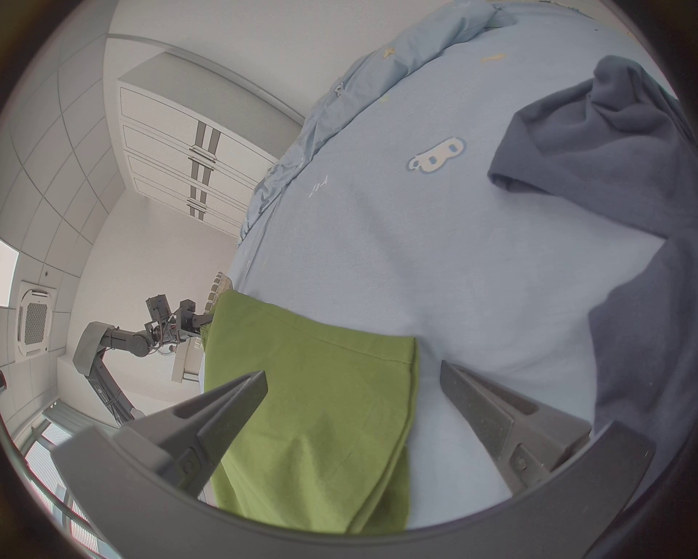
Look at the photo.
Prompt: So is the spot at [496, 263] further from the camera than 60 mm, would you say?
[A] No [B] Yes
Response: B

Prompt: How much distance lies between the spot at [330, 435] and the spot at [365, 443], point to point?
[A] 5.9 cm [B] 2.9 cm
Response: B

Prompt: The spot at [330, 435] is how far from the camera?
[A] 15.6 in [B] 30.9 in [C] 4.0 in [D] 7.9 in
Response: C

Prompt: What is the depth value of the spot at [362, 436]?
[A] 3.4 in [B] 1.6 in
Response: A

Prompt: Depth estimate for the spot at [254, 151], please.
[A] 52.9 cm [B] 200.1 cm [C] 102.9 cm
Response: C

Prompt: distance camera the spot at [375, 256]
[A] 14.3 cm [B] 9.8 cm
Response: A

